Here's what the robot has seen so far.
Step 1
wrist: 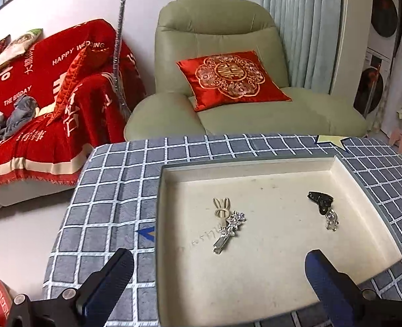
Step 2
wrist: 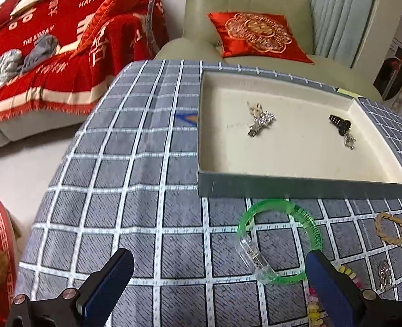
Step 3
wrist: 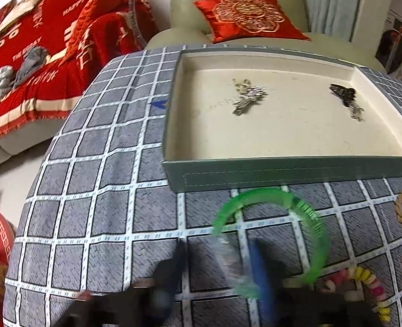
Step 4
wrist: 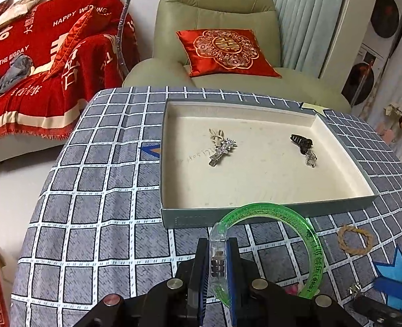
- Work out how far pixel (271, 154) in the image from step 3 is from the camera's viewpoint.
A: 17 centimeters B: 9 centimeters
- A: 17 centimeters
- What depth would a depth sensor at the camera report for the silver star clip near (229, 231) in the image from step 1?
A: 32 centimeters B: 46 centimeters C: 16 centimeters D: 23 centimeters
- D: 23 centimeters
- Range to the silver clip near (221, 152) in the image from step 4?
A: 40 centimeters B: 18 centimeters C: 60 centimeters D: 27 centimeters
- D: 27 centimeters
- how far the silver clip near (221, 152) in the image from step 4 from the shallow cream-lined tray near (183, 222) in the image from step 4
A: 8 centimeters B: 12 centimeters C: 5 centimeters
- B: 12 centimeters
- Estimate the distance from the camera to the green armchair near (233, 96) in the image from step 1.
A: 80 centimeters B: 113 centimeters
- A: 80 centimeters
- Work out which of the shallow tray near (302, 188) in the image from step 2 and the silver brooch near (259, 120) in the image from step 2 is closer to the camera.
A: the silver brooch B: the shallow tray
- B: the shallow tray
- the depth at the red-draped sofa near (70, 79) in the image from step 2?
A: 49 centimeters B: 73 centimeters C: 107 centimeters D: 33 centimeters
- B: 73 centimeters
